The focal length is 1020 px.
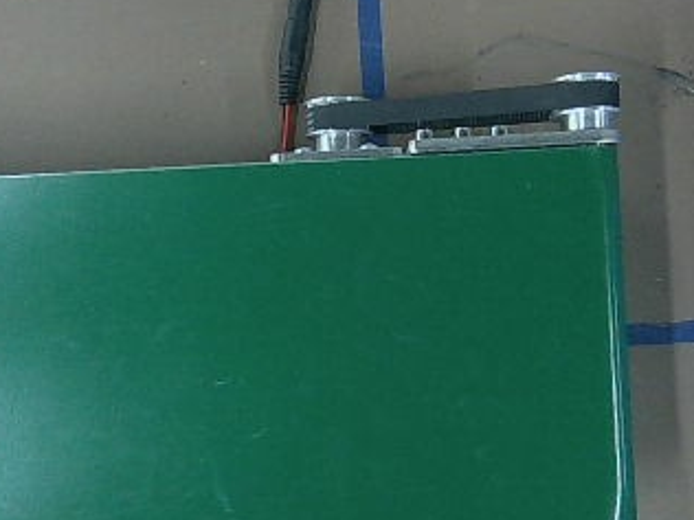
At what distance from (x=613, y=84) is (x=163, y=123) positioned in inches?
7.66

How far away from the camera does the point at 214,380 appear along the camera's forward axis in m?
0.384

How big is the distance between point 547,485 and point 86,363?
0.180 m

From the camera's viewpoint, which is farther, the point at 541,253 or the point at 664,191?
the point at 664,191

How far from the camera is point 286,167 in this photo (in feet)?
1.263

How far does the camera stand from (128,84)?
456 millimetres

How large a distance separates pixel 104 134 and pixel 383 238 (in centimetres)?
14.7

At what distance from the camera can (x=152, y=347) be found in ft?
1.262

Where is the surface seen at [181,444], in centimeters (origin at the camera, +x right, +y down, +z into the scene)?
(-6.2, 6.9, 38.3)

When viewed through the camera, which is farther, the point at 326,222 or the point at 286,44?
the point at 286,44

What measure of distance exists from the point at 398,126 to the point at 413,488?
14.3 centimetres

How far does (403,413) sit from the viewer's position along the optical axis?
0.382m

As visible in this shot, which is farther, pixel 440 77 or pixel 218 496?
pixel 440 77

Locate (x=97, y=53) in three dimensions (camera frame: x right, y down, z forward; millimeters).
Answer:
(-109, -90, 457)

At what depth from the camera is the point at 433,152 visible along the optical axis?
382 millimetres

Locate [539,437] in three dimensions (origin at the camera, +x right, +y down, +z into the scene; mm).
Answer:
(73, 68, 381)

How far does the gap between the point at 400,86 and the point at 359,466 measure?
172 mm

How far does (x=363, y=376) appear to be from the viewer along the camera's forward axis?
0.383 metres

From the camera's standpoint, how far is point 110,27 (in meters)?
0.457

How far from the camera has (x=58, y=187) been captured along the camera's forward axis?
15.22 inches

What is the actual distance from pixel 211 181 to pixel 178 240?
0.083 feet
